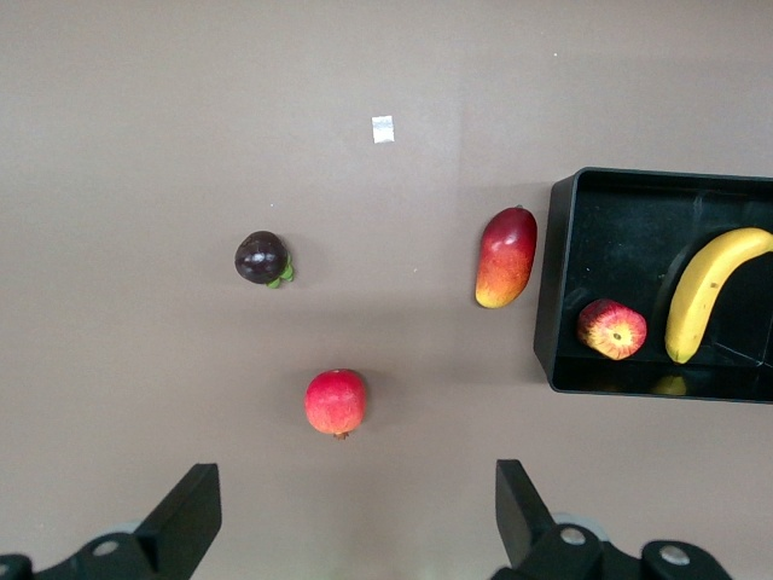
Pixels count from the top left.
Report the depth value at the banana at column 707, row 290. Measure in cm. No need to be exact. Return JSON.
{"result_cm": 54}

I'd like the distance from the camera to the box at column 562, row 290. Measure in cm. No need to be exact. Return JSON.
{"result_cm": 50}

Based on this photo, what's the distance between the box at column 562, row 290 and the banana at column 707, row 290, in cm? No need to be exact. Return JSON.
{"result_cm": 19}

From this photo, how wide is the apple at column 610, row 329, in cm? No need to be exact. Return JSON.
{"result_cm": 8}

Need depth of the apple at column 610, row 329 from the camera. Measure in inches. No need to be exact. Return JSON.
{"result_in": 21}

